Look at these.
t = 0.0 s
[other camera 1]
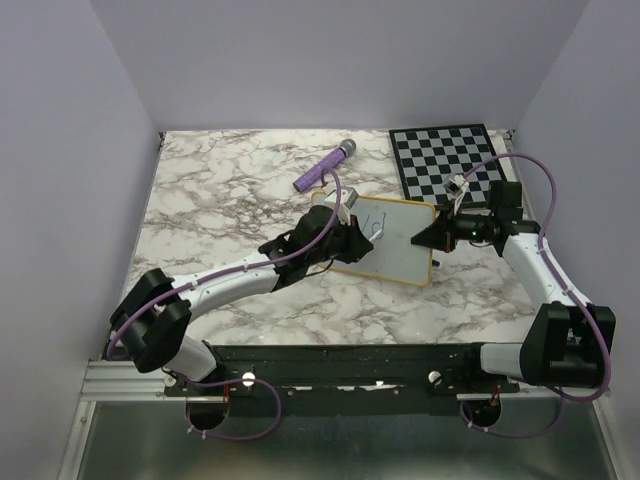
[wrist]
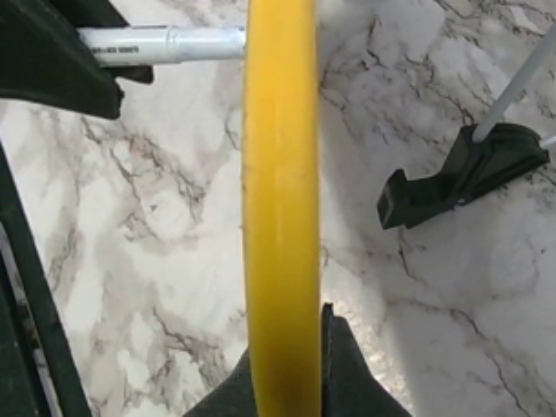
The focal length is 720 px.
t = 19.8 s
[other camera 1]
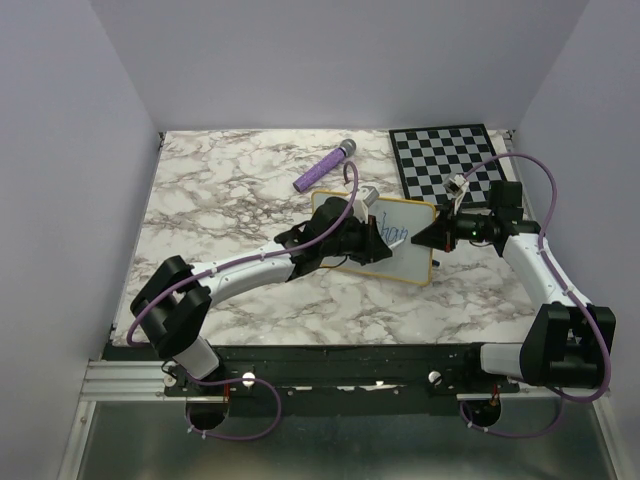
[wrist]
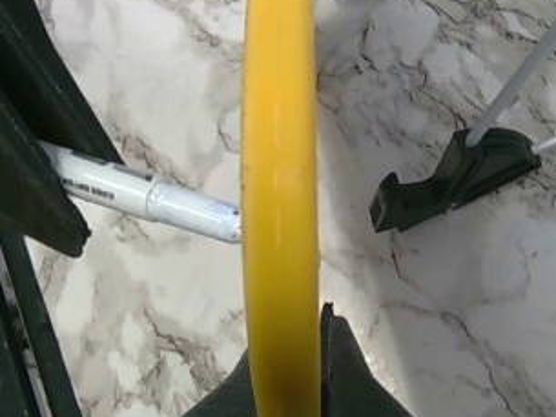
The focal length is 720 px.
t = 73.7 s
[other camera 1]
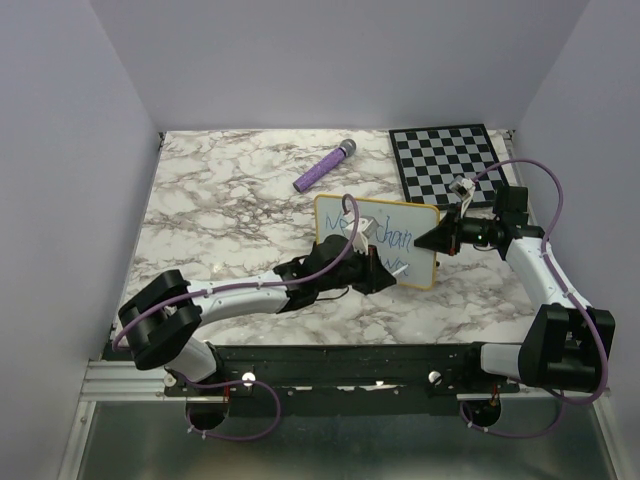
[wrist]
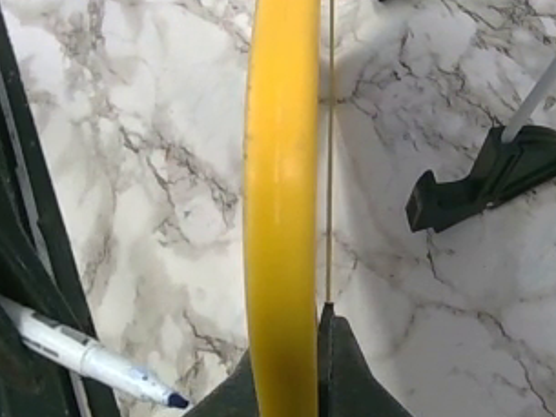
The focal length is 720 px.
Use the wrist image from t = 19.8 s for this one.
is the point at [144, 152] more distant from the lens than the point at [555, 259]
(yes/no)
yes
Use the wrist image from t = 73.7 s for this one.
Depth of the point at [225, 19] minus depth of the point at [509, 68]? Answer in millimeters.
131
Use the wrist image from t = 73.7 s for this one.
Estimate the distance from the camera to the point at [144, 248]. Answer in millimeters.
430
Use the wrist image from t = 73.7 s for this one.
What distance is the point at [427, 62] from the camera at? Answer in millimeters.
361
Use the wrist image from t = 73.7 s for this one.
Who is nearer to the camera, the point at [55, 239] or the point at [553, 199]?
point at [553, 199]
